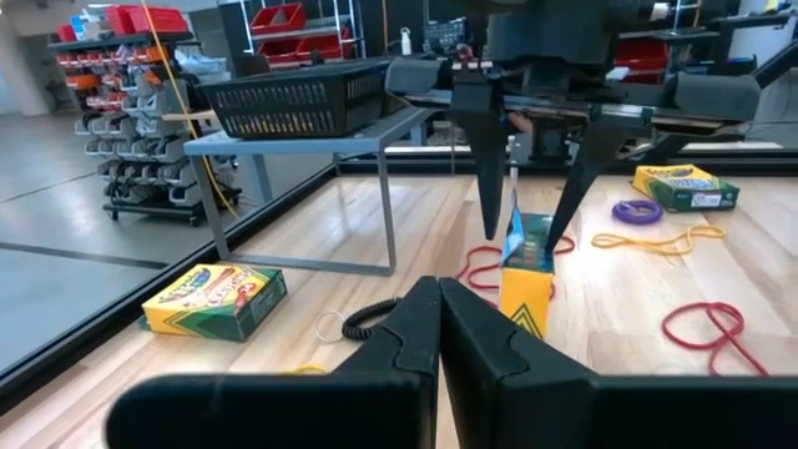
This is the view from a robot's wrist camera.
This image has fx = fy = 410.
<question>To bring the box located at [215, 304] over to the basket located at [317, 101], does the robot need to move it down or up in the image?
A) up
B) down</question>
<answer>A) up</answer>
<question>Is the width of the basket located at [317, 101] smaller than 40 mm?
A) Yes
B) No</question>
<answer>B) No</answer>
